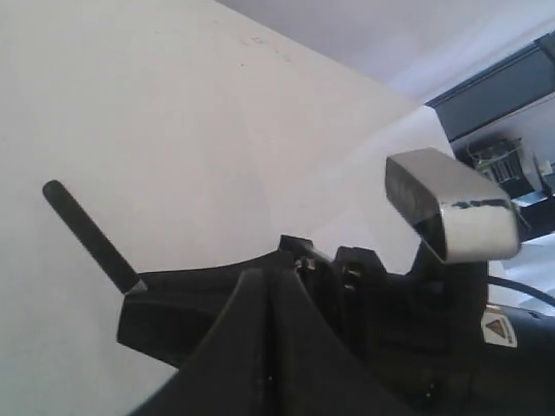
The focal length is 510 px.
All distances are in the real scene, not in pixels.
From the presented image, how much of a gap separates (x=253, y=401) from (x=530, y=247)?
235.7 cm

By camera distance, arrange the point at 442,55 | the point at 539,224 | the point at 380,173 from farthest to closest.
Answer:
the point at 539,224 → the point at 442,55 → the point at 380,173

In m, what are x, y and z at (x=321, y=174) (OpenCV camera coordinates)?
(0.043, -0.032, 0.490)

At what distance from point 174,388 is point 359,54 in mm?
738

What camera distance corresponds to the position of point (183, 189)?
33.8cm

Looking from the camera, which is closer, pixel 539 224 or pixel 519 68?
pixel 519 68

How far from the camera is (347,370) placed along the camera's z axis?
0.08 meters

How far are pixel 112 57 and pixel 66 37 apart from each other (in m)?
0.03

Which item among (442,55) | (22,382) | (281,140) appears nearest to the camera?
(22,382)

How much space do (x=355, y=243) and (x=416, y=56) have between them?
0.45 metres

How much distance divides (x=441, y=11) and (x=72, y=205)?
62.5 cm

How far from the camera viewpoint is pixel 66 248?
10.15 inches

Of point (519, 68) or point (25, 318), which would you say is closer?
point (25, 318)

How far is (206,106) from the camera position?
1.301 ft

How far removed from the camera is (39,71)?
0.29m

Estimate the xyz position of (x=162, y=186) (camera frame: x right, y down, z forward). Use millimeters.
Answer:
(-75, -14, 325)

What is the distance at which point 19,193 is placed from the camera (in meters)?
0.25

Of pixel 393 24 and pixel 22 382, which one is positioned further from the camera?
pixel 393 24

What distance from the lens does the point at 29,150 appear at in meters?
0.26

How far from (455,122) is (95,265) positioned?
2.38 m

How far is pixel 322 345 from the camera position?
85 mm

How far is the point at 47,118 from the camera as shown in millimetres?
280

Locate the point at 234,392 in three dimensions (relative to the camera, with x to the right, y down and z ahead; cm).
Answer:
(-0.6, 2.5, 7.1)
